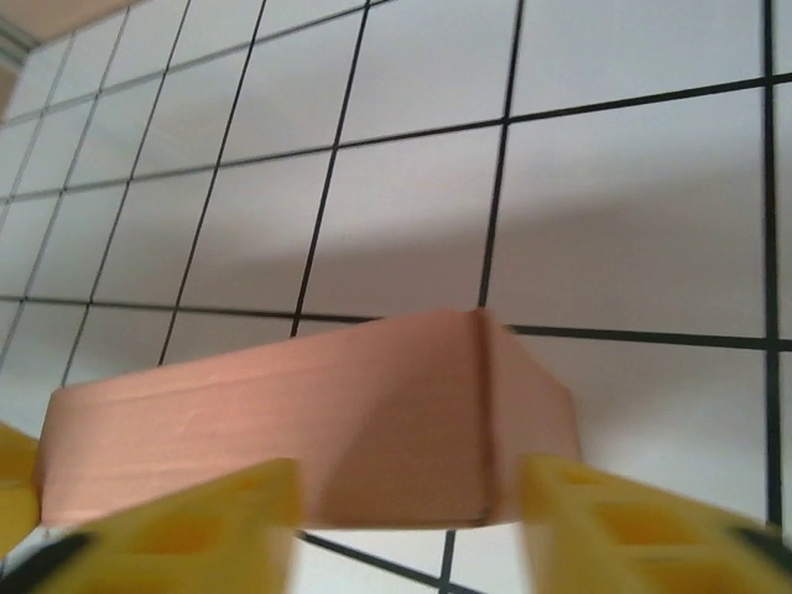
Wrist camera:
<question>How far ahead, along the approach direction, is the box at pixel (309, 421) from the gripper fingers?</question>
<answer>0.017 m</answer>
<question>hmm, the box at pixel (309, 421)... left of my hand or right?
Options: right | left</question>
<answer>left</answer>
